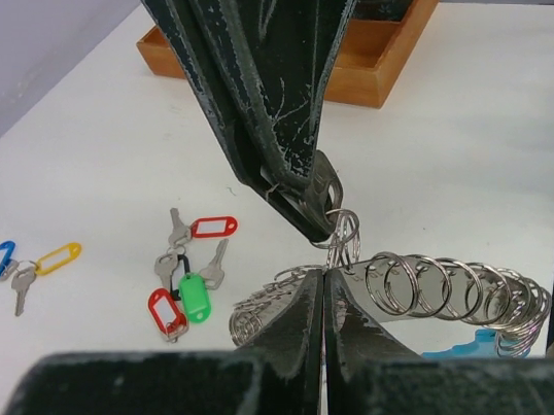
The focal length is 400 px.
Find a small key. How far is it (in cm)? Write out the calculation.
Pixel: (167, 262)
Edge pixels: (161, 281), (170, 253)
Apparent size = √((170 − 161)² + (281 − 253)²) = 29 px
True size ≈ 2.8 cm
Distance = focal length × true size / apparent size = 400 × 2.8 / 29 = 38.6 cm
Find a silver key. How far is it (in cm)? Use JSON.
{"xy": [211, 273], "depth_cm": 36.5}
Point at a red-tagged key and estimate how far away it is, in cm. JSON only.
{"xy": [219, 226], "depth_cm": 39.5}
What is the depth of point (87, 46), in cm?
66.6
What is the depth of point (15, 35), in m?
0.574
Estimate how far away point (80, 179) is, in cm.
47.6
